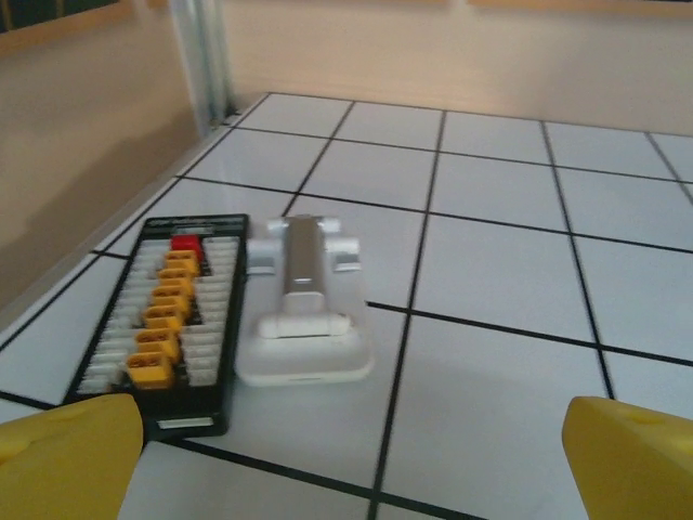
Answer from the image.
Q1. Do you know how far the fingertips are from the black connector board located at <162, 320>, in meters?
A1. 0.142 m

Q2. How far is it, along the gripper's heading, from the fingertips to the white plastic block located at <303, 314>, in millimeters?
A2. 109 mm

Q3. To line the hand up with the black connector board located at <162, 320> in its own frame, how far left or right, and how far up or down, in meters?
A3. Left: 0.089 m and down: 0.043 m

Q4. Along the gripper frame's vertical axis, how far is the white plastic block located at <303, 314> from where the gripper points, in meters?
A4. Down: 0.045 m

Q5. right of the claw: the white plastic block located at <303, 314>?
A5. No

